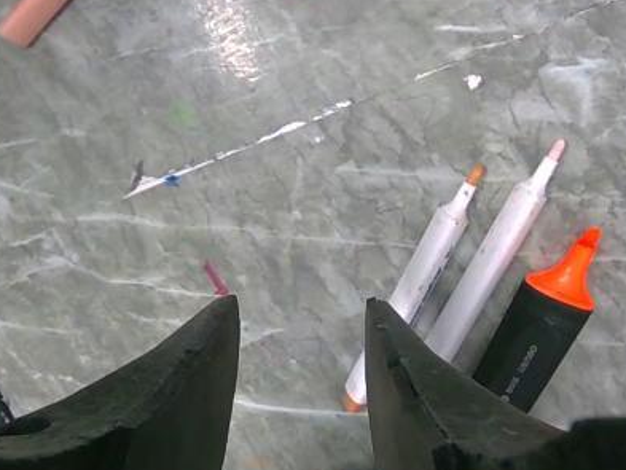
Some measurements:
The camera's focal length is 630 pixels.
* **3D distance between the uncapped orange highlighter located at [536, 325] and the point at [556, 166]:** 5.9 cm.
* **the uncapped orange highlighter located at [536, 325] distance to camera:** 22.9 cm.
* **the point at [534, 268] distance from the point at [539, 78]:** 7.1 cm.
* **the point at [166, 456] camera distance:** 8.6 cm.
